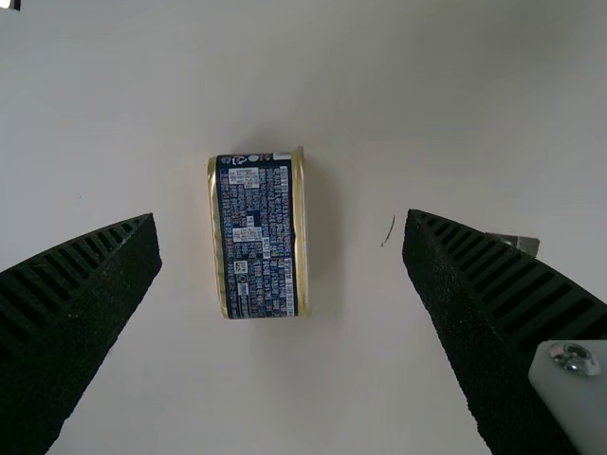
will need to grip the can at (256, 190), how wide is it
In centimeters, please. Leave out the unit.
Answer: 4.8
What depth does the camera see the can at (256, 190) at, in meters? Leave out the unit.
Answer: 0.191
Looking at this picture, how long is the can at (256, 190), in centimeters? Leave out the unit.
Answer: 8.8
